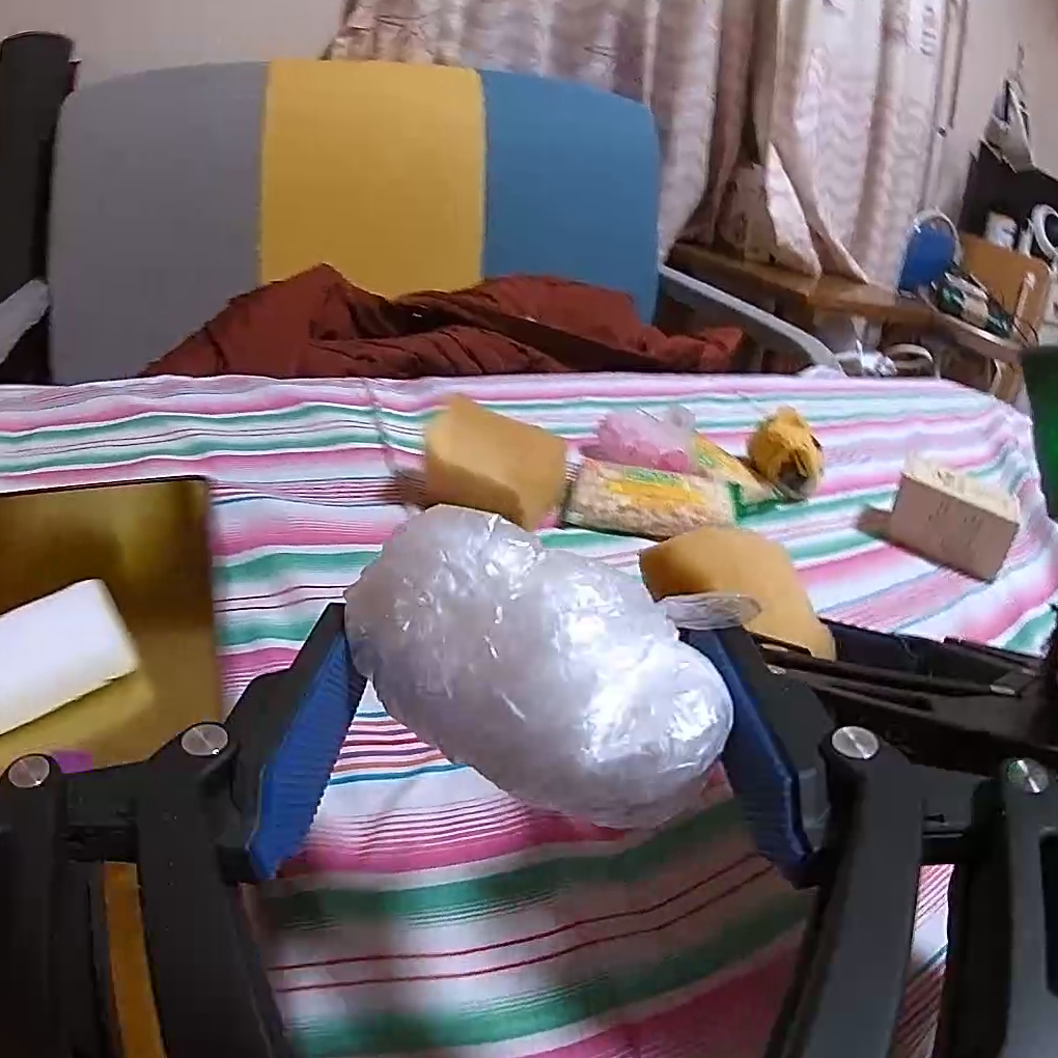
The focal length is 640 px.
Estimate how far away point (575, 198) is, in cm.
109.4
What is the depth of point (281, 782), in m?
0.071
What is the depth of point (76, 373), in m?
0.839
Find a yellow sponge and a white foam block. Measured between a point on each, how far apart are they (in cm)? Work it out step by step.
Yellow sponge: pixel (486, 461), depth ≈ 33.6 cm
White foam block: pixel (36, 658), depth ≈ 19.0 cm
Difference in the image plane ≈ 19.3 cm
Depth difference = 33.6 − 19.0 = 14.6 cm
Straight-line distance = √(difference in the image plane² + depth difference²) = √(19.3² + 14.6²) = 24.2 cm
